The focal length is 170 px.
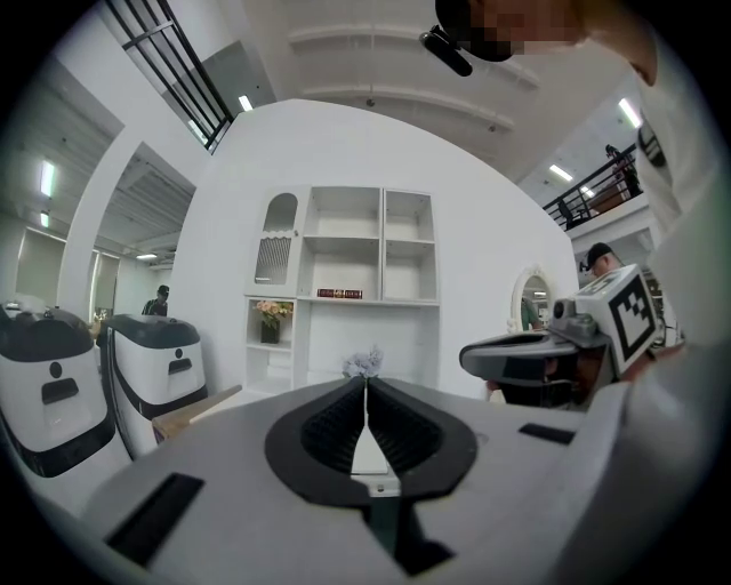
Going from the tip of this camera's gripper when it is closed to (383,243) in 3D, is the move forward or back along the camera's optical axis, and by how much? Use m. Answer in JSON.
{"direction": "forward", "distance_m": 0.733}

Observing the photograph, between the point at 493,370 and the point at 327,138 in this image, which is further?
the point at 327,138

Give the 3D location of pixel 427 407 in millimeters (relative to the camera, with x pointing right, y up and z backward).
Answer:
(29, -52, -67)

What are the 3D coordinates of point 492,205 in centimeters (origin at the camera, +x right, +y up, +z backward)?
(108.1, 74.3, -116.0)

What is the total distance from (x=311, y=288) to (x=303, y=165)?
102.4 cm

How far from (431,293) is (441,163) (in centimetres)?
118.1

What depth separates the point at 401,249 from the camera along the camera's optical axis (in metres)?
0.958

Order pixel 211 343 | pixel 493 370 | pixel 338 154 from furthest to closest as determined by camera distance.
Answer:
pixel 338 154, pixel 211 343, pixel 493 370

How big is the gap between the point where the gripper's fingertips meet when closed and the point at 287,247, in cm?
87.0

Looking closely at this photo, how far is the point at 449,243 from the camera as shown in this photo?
3.594 feet

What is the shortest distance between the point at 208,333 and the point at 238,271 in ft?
1.744

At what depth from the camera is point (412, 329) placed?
1.037 metres

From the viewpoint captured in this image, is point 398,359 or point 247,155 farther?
point 247,155

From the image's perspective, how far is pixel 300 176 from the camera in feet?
3.741

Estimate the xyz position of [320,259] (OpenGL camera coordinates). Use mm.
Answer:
(-281, 214, -1075)

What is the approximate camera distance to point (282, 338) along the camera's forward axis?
1.009 meters

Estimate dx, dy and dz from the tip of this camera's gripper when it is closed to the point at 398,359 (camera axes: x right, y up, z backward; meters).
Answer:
(0.200, -0.354, -0.902)

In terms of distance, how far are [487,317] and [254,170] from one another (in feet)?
7.207

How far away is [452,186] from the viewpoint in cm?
116.1

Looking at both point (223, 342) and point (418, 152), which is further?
point (418, 152)

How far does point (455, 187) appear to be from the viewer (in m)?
1.160

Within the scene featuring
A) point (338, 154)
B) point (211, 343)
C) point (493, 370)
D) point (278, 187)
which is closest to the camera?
point (493, 370)

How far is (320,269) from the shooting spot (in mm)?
1070

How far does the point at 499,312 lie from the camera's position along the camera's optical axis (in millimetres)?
1056

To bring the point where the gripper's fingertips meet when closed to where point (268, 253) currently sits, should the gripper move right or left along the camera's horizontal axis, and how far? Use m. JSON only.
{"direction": "left", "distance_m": 0.505}

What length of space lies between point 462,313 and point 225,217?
6.325ft

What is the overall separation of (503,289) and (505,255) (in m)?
0.279
